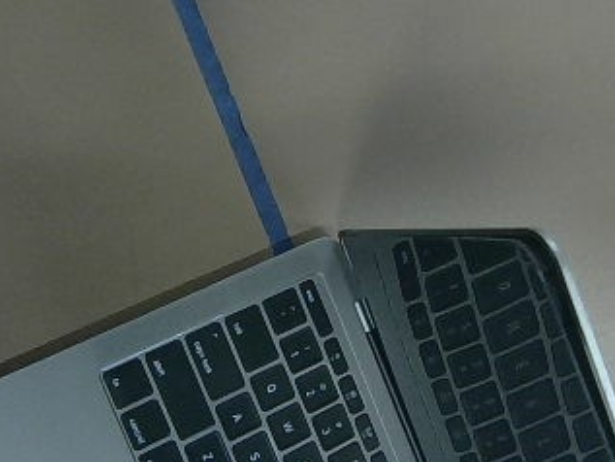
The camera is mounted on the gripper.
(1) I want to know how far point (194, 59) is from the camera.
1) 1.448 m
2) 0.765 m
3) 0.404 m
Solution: 3
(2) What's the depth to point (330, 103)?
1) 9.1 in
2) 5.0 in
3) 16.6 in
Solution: 3
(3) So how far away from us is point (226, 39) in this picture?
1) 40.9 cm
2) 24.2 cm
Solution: 1
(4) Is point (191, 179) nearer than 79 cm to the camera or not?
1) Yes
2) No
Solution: 1
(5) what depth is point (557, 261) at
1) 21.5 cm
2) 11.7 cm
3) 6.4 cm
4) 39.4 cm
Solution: 1
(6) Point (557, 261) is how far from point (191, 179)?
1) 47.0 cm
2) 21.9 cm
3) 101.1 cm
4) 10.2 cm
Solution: 2
